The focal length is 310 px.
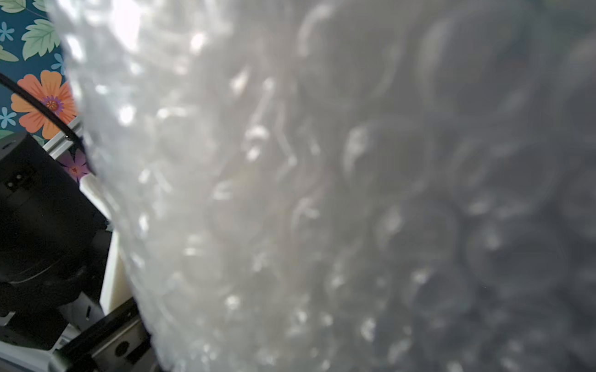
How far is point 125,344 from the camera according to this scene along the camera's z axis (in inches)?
4.86

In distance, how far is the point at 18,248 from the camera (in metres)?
0.145

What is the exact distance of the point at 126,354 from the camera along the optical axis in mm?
121

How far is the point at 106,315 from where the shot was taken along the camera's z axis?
12.4cm

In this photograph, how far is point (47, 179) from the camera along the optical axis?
14.8cm

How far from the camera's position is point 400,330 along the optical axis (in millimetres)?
68

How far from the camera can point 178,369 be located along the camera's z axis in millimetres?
74

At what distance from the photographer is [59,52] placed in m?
0.524

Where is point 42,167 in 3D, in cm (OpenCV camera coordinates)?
(-13.1, -0.9, 14.6)

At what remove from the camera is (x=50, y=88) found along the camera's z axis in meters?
0.529
